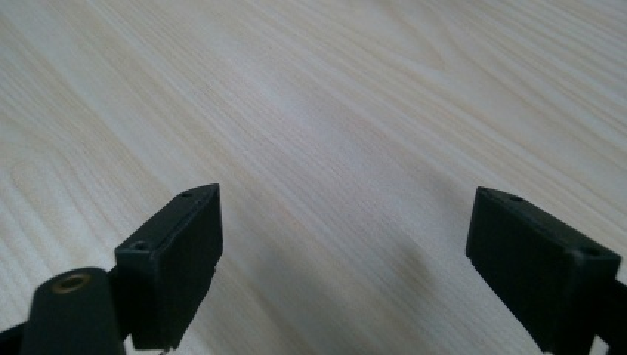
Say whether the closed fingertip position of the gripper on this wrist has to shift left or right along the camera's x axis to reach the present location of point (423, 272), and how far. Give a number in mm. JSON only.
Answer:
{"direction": "right", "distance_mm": 33}

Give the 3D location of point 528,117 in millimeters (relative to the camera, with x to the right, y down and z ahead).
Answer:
(102, -28, 151)

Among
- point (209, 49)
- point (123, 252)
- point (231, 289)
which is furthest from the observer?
point (209, 49)

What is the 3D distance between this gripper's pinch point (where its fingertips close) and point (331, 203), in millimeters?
18

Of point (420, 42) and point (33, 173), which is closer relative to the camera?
point (33, 173)

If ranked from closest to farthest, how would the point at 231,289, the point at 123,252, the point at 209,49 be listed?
the point at 123,252, the point at 231,289, the point at 209,49

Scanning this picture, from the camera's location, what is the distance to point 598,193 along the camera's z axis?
0.452ft

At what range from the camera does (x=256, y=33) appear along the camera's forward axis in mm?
161

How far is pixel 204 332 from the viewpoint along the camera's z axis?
0.110 metres

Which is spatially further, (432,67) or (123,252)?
(432,67)

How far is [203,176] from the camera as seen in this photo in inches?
5.16

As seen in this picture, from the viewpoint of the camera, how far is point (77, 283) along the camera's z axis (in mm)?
60

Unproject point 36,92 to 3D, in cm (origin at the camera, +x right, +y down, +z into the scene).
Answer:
(-12.3, -3.8, 14.2)

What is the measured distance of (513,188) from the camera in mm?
137

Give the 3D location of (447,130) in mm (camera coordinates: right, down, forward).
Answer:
(61, -21, 146)

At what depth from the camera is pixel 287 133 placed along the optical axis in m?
0.141

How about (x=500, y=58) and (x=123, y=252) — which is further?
(x=500, y=58)

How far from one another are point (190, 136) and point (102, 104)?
4.3 cm

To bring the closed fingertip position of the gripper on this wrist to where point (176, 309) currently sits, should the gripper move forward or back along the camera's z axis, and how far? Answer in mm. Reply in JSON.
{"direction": "back", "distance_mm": 45}

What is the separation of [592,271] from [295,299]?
3.36 inches

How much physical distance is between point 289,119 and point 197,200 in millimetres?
73

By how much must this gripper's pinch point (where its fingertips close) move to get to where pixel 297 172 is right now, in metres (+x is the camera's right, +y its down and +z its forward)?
(-0.015, -0.009, 0.022)

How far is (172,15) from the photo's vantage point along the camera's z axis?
16.3cm

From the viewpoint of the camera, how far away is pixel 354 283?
4.68 inches

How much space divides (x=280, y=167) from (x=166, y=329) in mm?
80

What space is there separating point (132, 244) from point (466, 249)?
0.092 m

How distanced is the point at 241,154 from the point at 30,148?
3.42 inches
